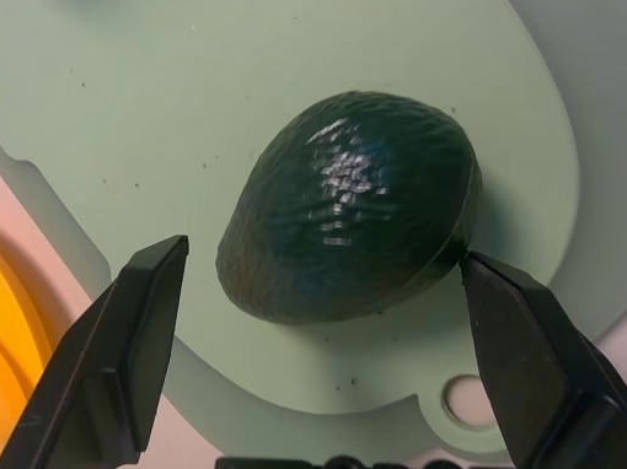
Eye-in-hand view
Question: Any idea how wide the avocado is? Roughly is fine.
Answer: Roughly 6 centimeters.

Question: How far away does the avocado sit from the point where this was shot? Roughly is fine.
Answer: Roughly 12 centimeters.

